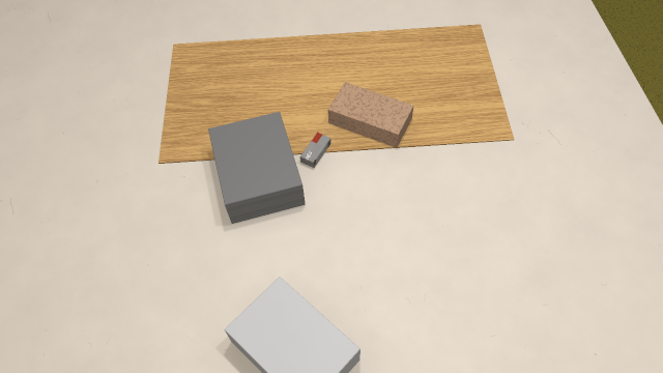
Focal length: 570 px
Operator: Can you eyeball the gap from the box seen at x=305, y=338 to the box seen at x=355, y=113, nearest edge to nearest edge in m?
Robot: Roughly 0.268 m.
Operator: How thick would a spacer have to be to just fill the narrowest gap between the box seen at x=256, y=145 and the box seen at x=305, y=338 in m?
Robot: Roughly 0.114 m.
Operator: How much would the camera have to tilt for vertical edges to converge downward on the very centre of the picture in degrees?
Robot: Roughly 32 deg.
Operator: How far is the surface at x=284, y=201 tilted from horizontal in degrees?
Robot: Roughly 90 deg.
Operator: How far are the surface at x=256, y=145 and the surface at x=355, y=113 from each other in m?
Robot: Roughly 0.157 m.
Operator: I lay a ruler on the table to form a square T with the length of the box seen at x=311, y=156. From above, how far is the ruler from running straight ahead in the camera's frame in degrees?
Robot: Roughly 61 deg.
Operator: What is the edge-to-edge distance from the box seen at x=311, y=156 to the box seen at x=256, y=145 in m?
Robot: Roughly 0.012 m.
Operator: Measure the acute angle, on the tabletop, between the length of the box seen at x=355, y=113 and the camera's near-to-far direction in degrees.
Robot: Roughly 62 deg.
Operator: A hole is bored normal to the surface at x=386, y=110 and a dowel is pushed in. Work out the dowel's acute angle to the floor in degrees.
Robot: Roughly 90 deg.
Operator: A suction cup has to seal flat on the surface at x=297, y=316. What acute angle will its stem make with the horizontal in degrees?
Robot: Roughly 90 deg.
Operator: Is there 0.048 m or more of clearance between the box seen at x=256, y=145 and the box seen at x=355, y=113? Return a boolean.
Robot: True
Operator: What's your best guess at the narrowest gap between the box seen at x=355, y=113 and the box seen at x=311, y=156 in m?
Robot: Roughly 0.032 m.
